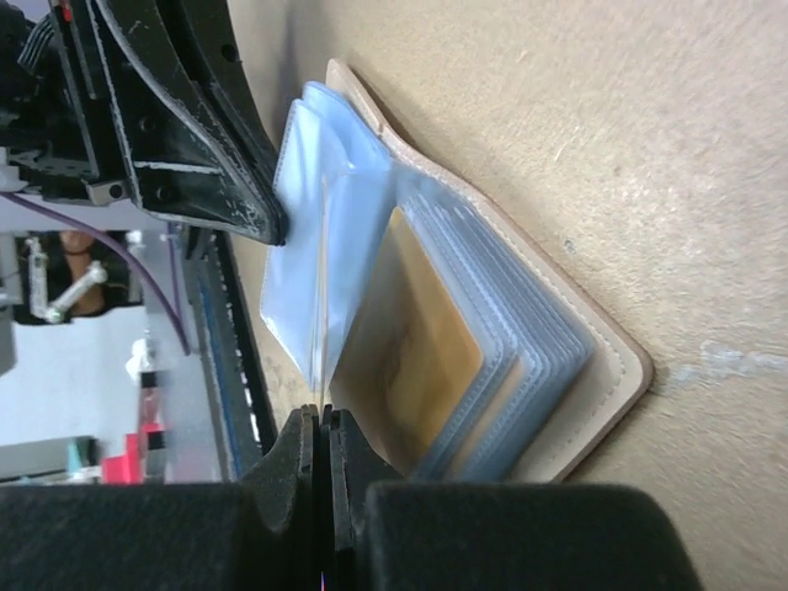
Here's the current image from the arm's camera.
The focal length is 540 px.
**Would a gripper nudging the tan wallet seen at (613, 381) straight to the image's vertical midline push it left or right?
A: left
B: right**
A

**In which direction, right or left, would the tan wallet travel across the frame if it were brought toward the middle?
A: right
B: left**
B

